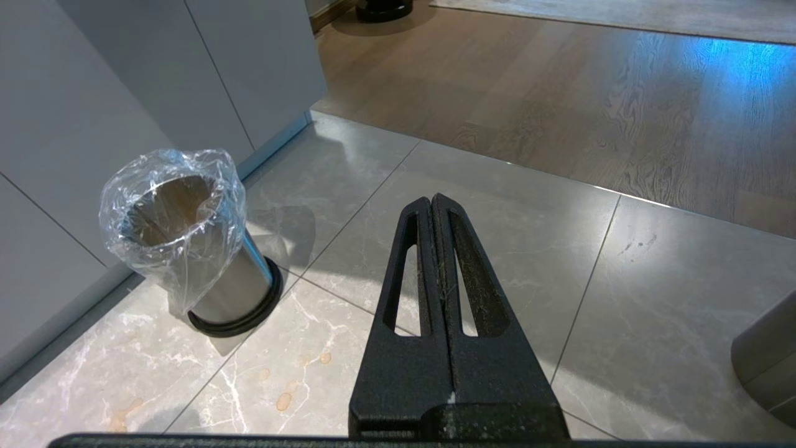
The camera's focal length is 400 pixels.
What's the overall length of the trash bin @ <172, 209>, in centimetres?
41 centimetres
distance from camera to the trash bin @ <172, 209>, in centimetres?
81 centimetres
